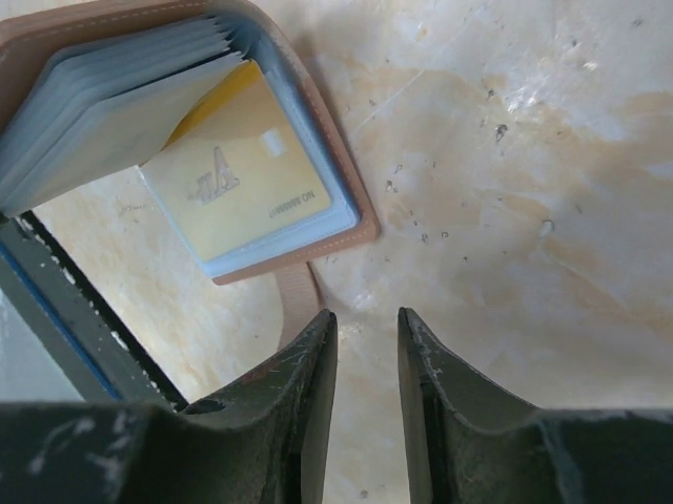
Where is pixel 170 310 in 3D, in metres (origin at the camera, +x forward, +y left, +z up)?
(0.273, 0.095, -0.034)

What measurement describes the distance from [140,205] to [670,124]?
0.240 meters

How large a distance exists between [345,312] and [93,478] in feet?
0.507

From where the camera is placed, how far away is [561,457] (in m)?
0.031

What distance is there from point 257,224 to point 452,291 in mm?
79

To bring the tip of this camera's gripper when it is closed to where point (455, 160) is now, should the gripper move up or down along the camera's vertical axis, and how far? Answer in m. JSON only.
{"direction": "up", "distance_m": 0.049}

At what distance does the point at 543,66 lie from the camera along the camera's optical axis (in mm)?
111

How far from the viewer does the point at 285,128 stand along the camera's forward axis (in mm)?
153

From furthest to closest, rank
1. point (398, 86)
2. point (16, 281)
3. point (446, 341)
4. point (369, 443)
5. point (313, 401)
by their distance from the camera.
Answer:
point (16, 281) → point (369, 443) → point (446, 341) → point (398, 86) → point (313, 401)

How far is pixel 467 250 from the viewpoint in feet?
0.463

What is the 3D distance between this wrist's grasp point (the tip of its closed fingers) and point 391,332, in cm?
2.8

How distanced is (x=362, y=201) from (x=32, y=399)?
513mm

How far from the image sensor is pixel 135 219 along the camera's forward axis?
26.3cm

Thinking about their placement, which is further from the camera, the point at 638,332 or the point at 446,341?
the point at 446,341

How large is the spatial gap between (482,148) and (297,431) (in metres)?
0.093

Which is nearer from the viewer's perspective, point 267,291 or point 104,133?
point 104,133

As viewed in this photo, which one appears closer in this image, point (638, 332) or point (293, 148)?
point (638, 332)

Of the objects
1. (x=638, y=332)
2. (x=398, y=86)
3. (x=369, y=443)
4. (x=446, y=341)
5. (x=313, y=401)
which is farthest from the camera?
(x=369, y=443)

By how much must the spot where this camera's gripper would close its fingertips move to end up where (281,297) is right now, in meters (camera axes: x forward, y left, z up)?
(0.057, 0.034, 0.001)

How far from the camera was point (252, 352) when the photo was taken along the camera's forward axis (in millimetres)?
236

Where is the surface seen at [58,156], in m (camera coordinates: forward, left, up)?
(0.127, 0.073, 0.025)

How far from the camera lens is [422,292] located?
0.158 meters

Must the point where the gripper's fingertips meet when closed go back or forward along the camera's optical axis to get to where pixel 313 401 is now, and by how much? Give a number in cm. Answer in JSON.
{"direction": "back", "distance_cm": 5.4}

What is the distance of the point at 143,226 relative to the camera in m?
0.260

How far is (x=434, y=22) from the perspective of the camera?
0.124 m

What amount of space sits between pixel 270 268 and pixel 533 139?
0.115m

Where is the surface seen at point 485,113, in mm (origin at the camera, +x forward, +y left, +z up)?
(124, -42, 39)
